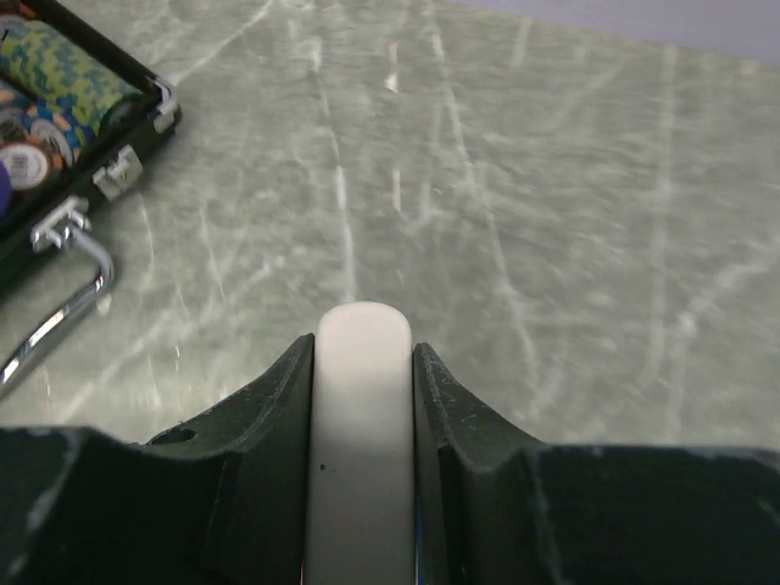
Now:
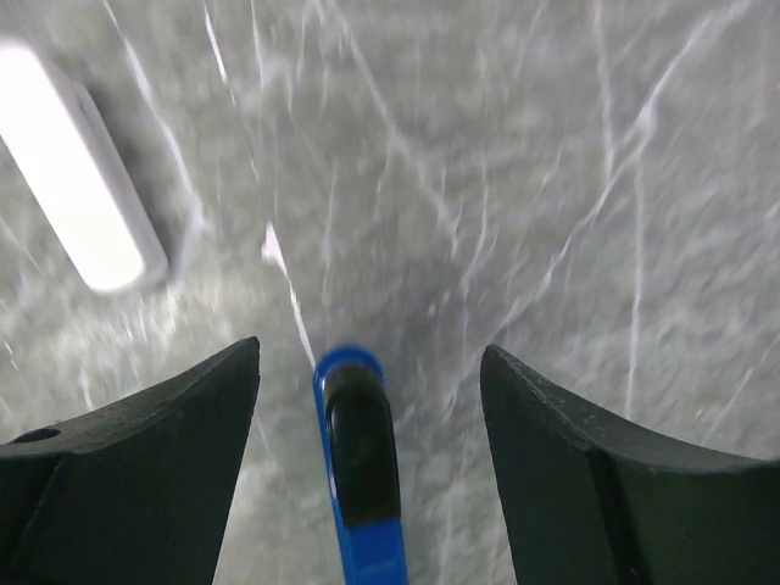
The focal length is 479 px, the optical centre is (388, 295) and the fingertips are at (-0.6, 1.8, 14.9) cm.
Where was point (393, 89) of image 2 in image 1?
[510, 249]
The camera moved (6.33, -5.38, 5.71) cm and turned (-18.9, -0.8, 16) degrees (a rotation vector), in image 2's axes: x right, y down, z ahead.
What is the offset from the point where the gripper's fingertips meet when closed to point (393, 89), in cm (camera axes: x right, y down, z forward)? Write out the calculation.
Match in image 1: (510, 249)
Lens distortion: small
With the camera's turn undone = (510, 249) rotated by (18.9, 0.8, -16) degrees = (487, 41)
Disparity in x = 487 − 393 = 94 px
Pixels from centre = 487 − 388 = 99 px
Depth = (focal length × move right − pixels from centre × move ahead) / disparity = (479 × 6.33 − 99 × 5.71) / 94 = (3032.07 − 565.29) / 94 = 2466.78 / 94 = 26.2 cm
Right of the camera = (x − centre x) × depth / focal length = (393 − 388) × 26.2 / 479 = 0.3 cm
Down from the camera = (y − centre y) × depth / focal length = (89 − 295) × 26.2 / 479 = -11.3 cm
From the fingertips = (right, down, depth) − fingertips = (0.3, -11.3, 26.2) − (-0.6, 1.8, 14.9) = (0.9, -13.1, 11.3) cm
Between the fingers? no
